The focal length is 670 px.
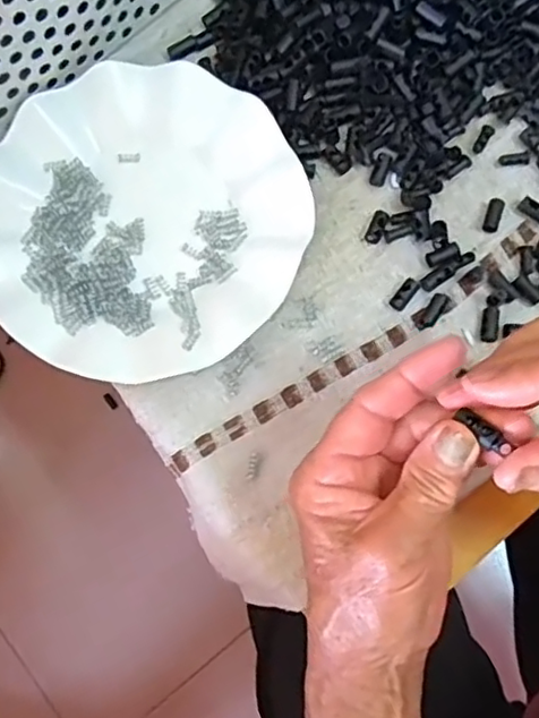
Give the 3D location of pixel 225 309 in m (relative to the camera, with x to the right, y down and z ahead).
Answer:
(-0.024, -0.027, 0.367)

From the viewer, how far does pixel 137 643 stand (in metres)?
0.838

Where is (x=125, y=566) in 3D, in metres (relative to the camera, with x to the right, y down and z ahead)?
(-0.186, 0.268, 0.864)

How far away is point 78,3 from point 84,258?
0.440 ft

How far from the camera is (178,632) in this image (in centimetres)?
85.8

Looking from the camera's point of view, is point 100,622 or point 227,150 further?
point 100,622

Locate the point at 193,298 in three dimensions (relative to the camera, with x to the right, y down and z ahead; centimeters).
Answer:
(-4.3, -3.4, 37.6)

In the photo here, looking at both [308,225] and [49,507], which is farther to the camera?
[49,507]

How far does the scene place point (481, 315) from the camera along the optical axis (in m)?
0.377

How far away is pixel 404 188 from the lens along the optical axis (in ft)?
1.288

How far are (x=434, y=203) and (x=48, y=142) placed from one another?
0.752 ft

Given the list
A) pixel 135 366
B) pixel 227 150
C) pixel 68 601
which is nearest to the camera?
pixel 135 366

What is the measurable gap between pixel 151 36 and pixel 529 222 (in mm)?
252

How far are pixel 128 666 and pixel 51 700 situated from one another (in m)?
0.094

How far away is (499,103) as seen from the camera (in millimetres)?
400

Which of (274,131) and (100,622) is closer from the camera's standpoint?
(274,131)

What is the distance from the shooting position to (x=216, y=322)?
1.195 ft

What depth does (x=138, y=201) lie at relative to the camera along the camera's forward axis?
39.3 centimetres

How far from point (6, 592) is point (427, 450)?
71.4 centimetres

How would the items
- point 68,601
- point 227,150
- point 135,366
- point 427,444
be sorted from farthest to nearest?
point 68,601
point 227,150
point 135,366
point 427,444

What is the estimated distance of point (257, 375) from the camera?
0.375 metres

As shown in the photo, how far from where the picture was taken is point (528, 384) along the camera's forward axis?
242 millimetres

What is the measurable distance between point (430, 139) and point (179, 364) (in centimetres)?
19.4
